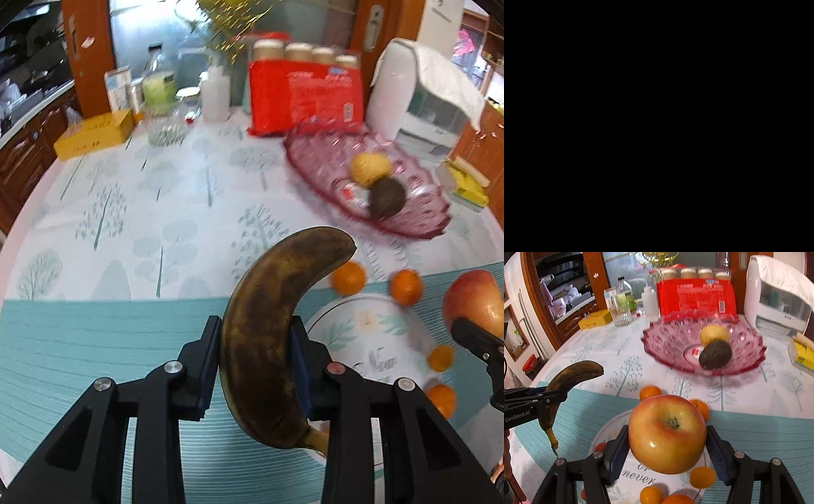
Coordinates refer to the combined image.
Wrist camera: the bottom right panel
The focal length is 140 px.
Tell me the distance from the viewpoint to the red package @ (697, 297).
About 39.7 cm
Let me know whether the white plate @ (614, 432) is farther from the camera than 50 cm. (yes/no)
No
Can you measure the red package @ (697, 297) to the avocado @ (715, 354)?
About 26.9 cm
distance from camera to the yellow box @ (596, 319)?
About 56.3 cm
what's the real distance the spot at pixel (575, 421) to the yellow fruit @ (714, 333)
About 36.5 cm
Find the depth of the yellow fruit @ (714, 333).
About 28.3 cm
Which one is deeper in the image, the banana @ (570, 378) or the avocado @ (715, 354)?
The avocado
Distance of the red-yellow apple @ (667, 434) from the lens?
About 8.3 cm
